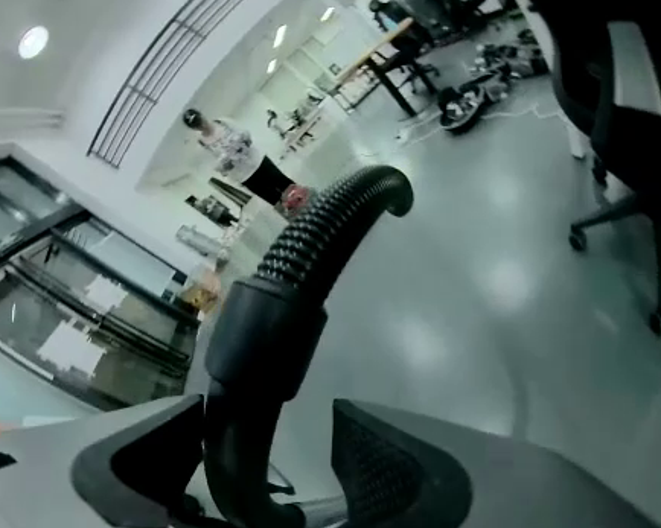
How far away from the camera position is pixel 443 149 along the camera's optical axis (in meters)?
1.606

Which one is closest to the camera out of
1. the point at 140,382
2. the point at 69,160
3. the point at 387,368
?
the point at 387,368

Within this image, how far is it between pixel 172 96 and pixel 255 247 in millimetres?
3262

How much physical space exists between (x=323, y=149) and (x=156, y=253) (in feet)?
11.400

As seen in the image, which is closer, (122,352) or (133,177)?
(122,352)

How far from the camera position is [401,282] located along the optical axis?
3.927ft

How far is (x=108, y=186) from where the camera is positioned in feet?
9.312

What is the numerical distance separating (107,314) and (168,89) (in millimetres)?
4056

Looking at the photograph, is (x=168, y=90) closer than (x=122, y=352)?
No

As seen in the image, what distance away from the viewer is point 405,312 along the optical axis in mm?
1063

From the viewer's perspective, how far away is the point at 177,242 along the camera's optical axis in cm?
352.6

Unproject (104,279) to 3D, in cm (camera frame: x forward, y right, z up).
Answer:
(201.4, -281.4, -12.2)

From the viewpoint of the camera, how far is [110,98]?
263.9 centimetres

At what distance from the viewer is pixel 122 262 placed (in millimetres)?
2513

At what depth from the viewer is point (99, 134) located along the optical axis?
2.816 metres

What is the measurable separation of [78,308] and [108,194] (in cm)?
241.6

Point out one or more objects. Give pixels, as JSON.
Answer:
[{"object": "hose cuff", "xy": [261, 335]}, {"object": "ribbed hose", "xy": [323, 238]}]

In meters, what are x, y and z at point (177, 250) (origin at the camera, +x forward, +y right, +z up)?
(3.351, -2.561, 0.293)
